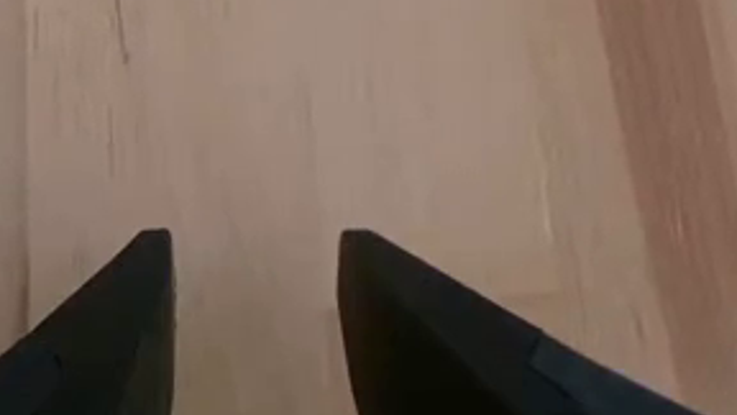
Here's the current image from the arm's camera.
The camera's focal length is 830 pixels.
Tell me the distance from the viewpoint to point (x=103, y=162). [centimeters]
12.2 cm
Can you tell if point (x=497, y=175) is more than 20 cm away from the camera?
No
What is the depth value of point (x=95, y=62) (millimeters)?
123 mm
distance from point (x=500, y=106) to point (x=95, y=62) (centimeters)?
7.6 cm
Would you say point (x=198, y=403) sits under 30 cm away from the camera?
Yes
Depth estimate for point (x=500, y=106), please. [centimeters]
16.1 cm
